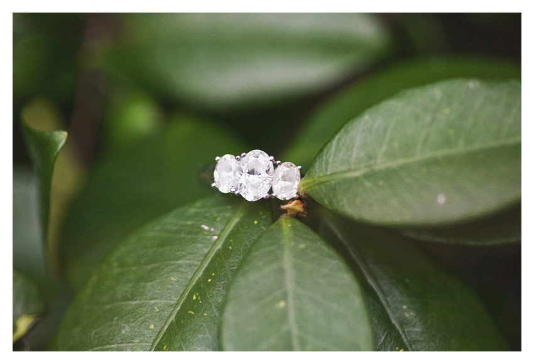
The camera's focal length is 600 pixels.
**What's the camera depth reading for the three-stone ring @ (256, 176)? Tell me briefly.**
Roughly 101 mm from the viewpoint.

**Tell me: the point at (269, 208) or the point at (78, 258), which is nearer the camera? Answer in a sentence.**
The point at (269, 208) sits closer.

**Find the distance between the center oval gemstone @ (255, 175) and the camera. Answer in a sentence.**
I'd say 101 mm.

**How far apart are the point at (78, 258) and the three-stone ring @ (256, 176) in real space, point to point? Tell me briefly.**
About 64 mm, straight-line.

